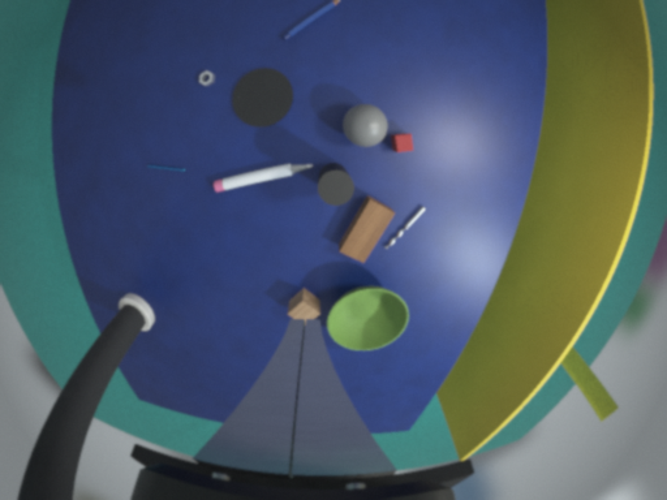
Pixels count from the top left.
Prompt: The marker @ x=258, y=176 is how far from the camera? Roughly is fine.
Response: 34 centimetres

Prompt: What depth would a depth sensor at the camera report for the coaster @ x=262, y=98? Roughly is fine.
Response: 30 centimetres

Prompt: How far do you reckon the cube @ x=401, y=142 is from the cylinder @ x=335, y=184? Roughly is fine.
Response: 12 centimetres

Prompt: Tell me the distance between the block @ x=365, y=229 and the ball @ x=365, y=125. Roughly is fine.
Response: 15 centimetres

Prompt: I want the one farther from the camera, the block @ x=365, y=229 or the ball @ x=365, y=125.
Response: the block

